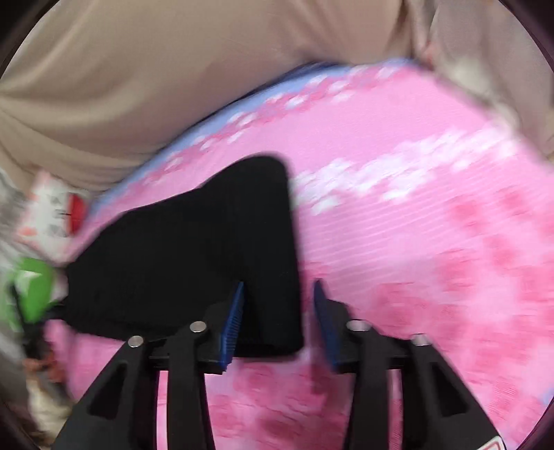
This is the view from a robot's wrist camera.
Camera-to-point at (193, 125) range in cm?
About 48.7 centimetres.
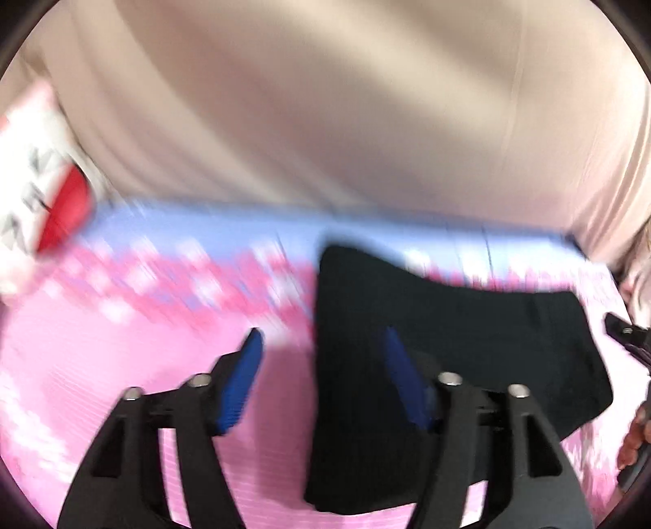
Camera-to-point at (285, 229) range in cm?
About 36.2 centimetres.
